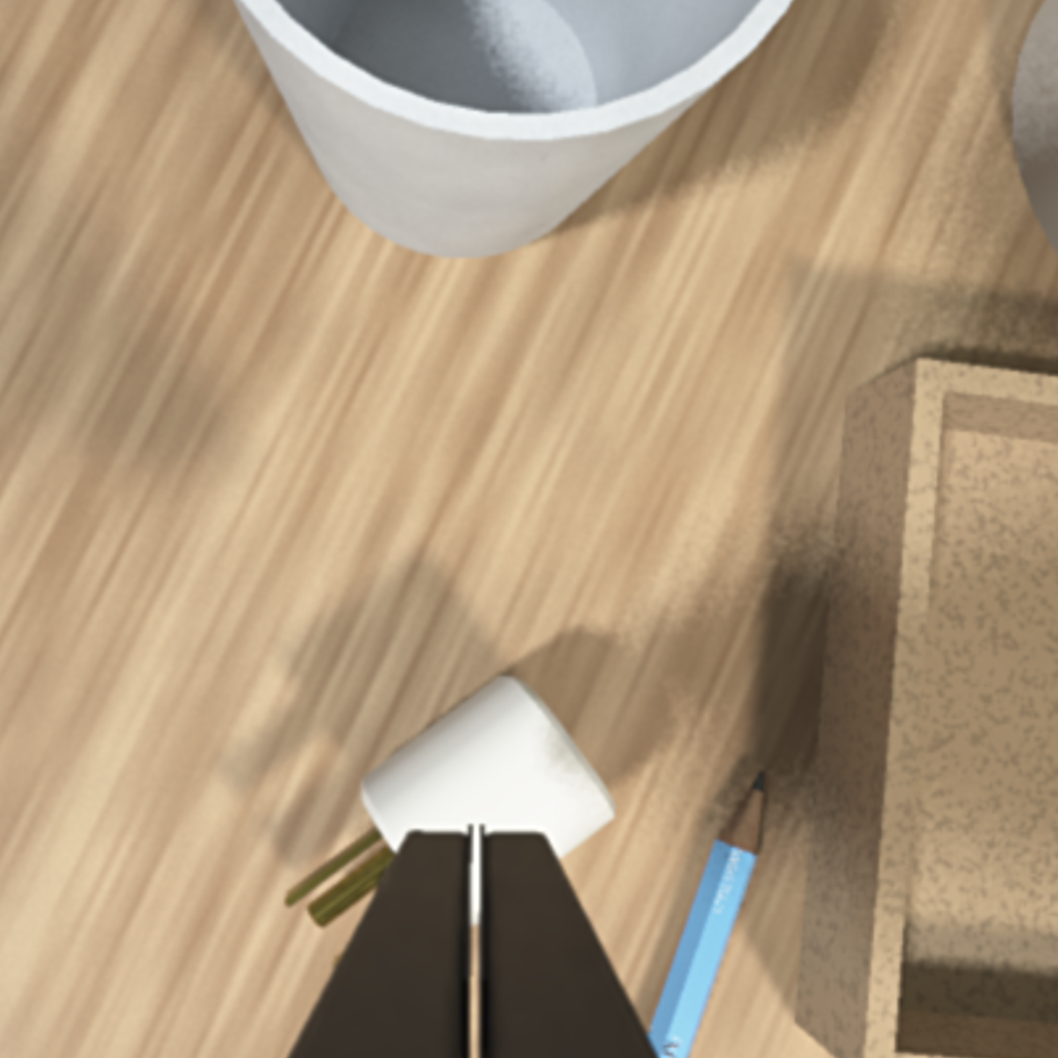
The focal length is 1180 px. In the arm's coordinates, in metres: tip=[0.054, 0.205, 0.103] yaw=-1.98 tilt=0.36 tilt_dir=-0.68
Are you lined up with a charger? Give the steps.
Charger: at (469, 780)
Spot straight below the gripper: (449, 814)
Offset right in the picture ≈ 0.002 m
Offset up in the picture ≈ 0.004 m
Picture right, in the arm's axes = (cos(yaw), sin(yaw)) = (cos(-1.98), sin(-1.98)) = (-0.398, -0.917)
Picture up, in the arm's axes = (-sin(yaw), cos(yaw)) = (0.917, -0.398)
Move = offset right * picture right + offset up * picture up = 0.002 * (-0.398, -0.917) + 0.004 * (0.917, -0.398) = (0.003, -0.003) m
New position = tip + move = (0.054, 0.205) + (0.003, -0.003) = (0.057, 0.202) m
Length of the move = sqrt(0.003^2 + (-0.003)^2) = 0.004 m
Lined up (within 0.02 m)? 0.004 < 0.02, so yes
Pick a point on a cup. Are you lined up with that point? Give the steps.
Cup: at (498, 51)
Spot straight below the gripper: (449, 814)
Offset right in the picture ≈ 0.010 m
Offset up in the picture ≈ 0.133 m
Picture right, in the arm's axes = (cos(yaw), sin(yaw)) = (cos(-1.98), sin(-1.98)) = (-0.398, -0.917)
Picture up, in the arm's axes = (-sin(yaw), cos(yaw)) = (0.917, -0.398)
Move = offset right * picture right + offset up * picture up = 0.010 * (-0.398, -0.917) + 0.133 * (0.917, -0.398) = (0.118, -0.062) m
New position = tip + move = (0.054, 0.205) + (0.118, -0.062) = (0.172, 0.143) m
Length of the move = sqrt(0.118^2 + (-0.062)^2) = 0.133 m
Lined up (within 0.02 m)? 0.133 >= 0.02, so no
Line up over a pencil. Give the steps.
Pencil: at (706, 935)
Spot straight below the gripper: (449, 814)
Offset right in the picture ≈ 0.046 m
Offset up in the picture ≈ -0.025 m
Picture right, in the arm's axes = (cos(yaw), sin(yaw)) = (cos(-1.98), sin(-1.98)) = (-0.398, -0.917)
Picture up, in the arm's axes = (-sin(yaw), cos(yaw)) = (0.917, -0.398)
Move = offset right * picture right + offset up * picture up = 0.046 * (-0.398, -0.917) + (-0.025) * (0.917, -0.398) = (-0.041, -0.032) m
New position = tip + move = (0.054, 0.205) + (-0.041, -0.032) = (0.013, 0.173) m
Length of the move = sqrt((-0.041)^2 + (-0.032)^2) = 0.052 m
Lined up already (within 0.02 m)? 0.052 >= 0.02, so no
